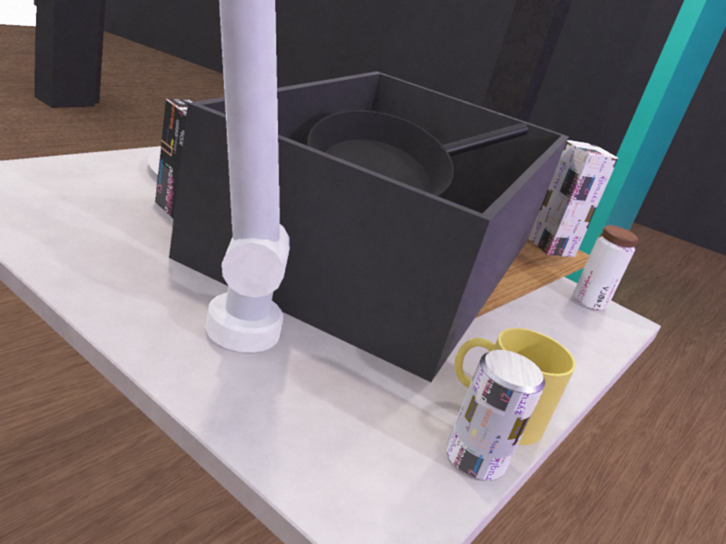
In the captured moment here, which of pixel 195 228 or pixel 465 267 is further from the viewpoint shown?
pixel 195 228

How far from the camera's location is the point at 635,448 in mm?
1986

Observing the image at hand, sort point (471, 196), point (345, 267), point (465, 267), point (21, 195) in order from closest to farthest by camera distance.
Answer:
point (465, 267) < point (345, 267) < point (21, 195) < point (471, 196)

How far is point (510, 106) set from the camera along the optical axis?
2.52 meters

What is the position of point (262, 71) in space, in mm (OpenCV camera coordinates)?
(-97, -194, 632)

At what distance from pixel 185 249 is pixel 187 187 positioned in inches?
3.51

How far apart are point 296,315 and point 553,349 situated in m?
0.32

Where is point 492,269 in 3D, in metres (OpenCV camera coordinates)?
(0.182, -0.003, 0.921)

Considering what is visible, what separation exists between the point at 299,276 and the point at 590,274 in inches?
20.44

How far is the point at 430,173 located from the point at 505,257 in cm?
19.6

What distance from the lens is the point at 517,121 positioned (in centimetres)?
122.8

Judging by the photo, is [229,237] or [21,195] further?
[21,195]

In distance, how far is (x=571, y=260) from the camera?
127.6 centimetres

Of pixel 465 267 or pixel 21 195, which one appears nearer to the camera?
pixel 465 267

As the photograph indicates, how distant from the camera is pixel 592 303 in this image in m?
1.09

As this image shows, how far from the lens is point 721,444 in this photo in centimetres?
211.9

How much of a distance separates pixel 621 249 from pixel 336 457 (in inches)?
24.74

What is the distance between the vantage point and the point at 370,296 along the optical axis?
0.79 meters

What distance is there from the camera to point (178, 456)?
1519mm

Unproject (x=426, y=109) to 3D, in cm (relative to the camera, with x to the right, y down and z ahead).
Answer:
(12.6, -32.1, 129.2)

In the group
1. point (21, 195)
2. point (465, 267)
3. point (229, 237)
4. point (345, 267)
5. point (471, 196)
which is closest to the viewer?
point (465, 267)

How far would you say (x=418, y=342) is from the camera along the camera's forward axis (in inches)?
30.95

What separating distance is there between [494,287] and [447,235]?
35.8 cm
